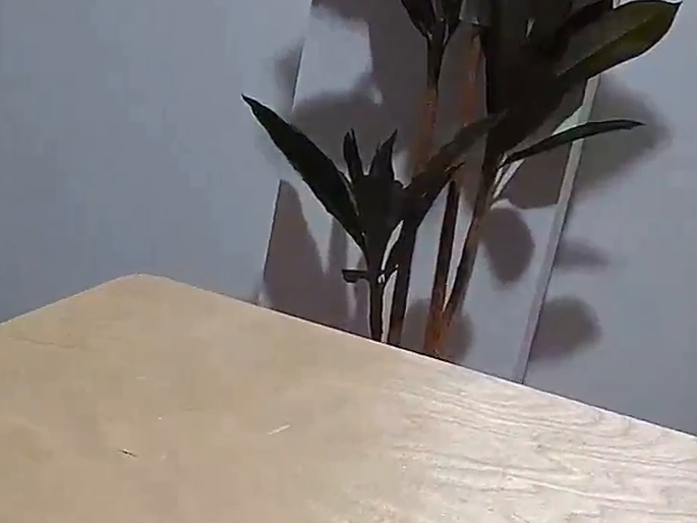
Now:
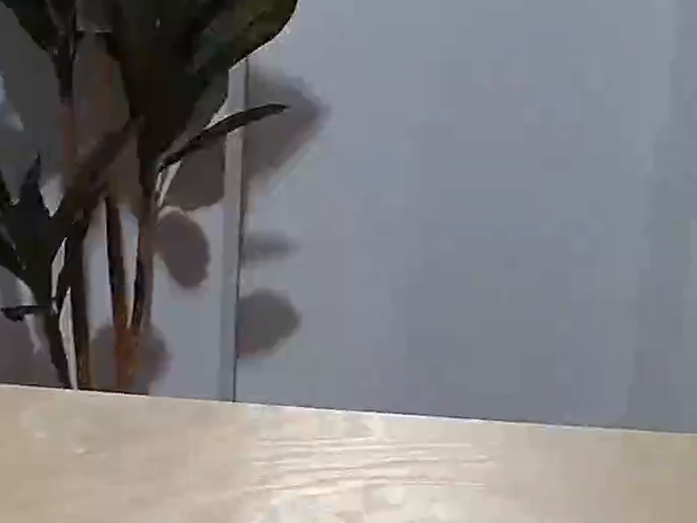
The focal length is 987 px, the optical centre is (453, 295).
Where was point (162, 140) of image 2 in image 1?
[512, 137]
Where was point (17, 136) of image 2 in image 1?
[375, 110]
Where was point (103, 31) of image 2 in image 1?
[480, 22]
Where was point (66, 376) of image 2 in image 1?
[380, 344]
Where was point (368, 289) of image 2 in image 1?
[674, 316]
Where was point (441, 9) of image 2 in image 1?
out of view
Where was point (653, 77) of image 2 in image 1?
out of view
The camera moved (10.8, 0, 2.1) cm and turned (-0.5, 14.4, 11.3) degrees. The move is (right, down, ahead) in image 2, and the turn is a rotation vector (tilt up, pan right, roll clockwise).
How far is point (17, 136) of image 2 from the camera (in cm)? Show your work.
Same point in image 1: (375, 110)
Lens distortion: too large to triangulate
Depth ≈ 159.0 cm
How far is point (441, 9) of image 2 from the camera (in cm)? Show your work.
Same point in image 1: out of view, so can't triangulate
Depth ≈ 177.3 cm
